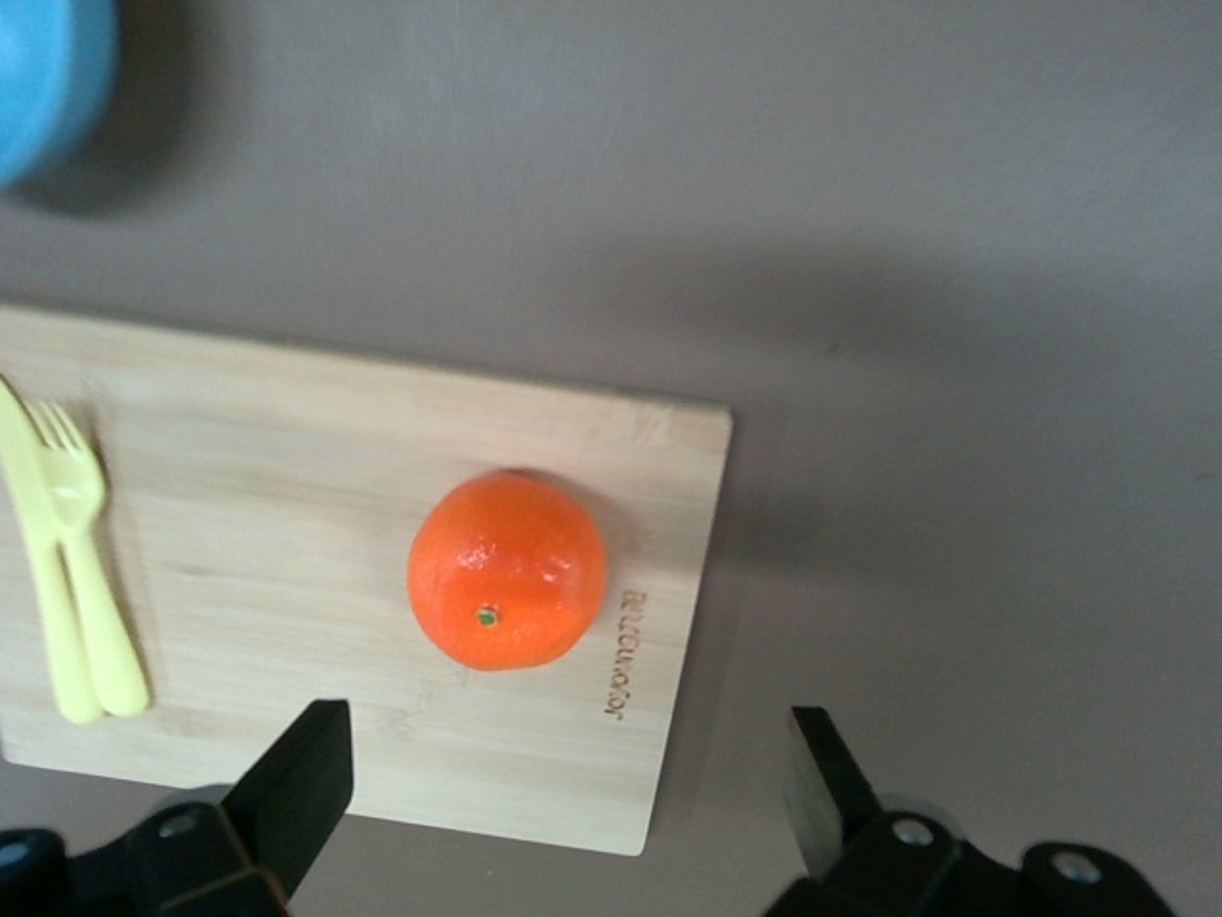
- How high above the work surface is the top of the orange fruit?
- 3 inches.
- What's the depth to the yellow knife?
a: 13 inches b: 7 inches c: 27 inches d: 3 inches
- a
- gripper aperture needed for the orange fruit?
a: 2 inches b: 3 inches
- b
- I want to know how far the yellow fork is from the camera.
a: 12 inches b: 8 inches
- a
